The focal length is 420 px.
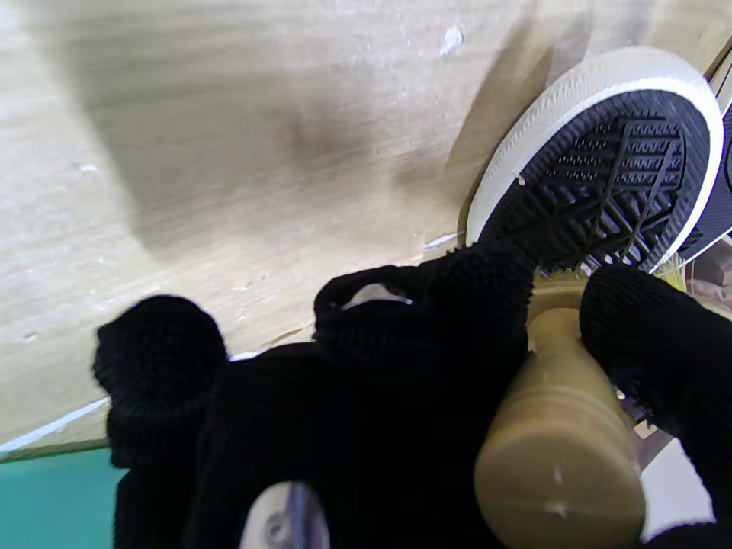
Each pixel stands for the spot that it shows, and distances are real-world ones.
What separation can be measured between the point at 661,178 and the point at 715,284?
0.80 m

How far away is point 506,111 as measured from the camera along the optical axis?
162 millimetres

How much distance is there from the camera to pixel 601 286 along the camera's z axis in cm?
8.3

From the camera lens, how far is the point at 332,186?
0.461 ft

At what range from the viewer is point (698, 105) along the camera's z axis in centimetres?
12.7

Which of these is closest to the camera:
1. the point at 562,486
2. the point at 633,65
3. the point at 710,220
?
the point at 562,486

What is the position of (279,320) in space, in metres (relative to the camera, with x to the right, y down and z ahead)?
(-0.038, 0.021, 0.189)

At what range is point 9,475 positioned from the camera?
149mm

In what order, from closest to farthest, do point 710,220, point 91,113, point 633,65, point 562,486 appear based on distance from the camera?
point 562,486, point 91,113, point 633,65, point 710,220

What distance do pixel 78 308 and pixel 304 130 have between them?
8.2 cm

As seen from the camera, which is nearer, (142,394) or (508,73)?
(142,394)

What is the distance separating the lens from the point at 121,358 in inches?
2.57

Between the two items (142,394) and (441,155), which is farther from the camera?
(441,155)

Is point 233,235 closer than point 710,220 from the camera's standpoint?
Yes

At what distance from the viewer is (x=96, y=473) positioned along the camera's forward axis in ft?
0.56

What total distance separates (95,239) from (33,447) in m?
0.11

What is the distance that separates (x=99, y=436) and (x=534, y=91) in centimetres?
22.9

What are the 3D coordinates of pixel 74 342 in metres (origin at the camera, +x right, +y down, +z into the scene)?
(-0.089, 0.021, 0.131)

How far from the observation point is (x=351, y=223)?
163 millimetres

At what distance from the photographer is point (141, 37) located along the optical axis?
8.0 cm

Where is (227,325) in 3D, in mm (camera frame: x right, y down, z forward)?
(-55, 20, 169)

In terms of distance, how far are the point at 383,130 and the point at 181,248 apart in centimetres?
7.2

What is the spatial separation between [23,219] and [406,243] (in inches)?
5.58
